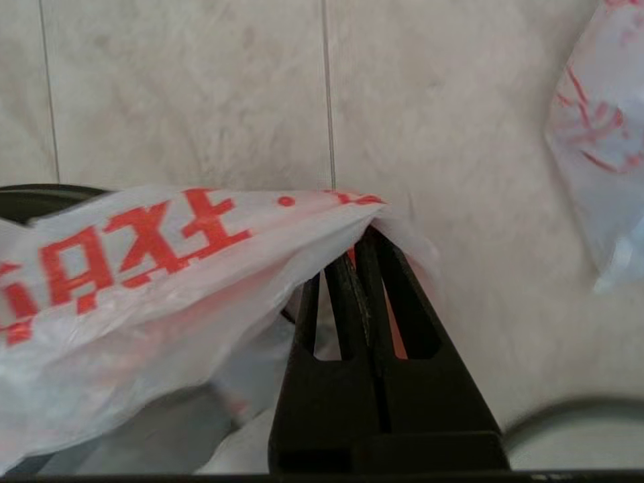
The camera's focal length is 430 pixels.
From the viewpoint of this photo, the point at (610, 304) is 334 mm away.
From the viewpoint of this photo, the point at (499, 44) is 333 mm away.
From the viewpoint of this photo, the point at (497, 35) is 333 mm away.
From the viewpoint of this photo, the point at (52, 27) is 443 mm away.
From the viewpoint of this photo, the point at (219, 154) is 402 mm away.
From the viewpoint of this photo, the point at (428, 174) is 357 mm away.
Measured point to point, the point at (308, 178) and the point at (219, 154) are 88 mm apart.
